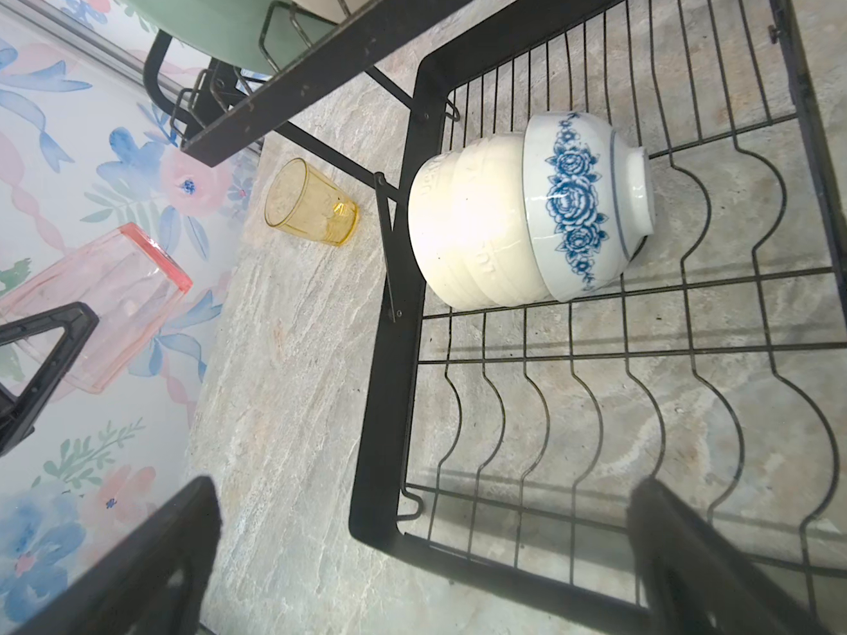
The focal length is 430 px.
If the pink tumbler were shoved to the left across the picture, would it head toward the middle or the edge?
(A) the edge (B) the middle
A
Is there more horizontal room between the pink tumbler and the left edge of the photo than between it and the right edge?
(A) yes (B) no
B
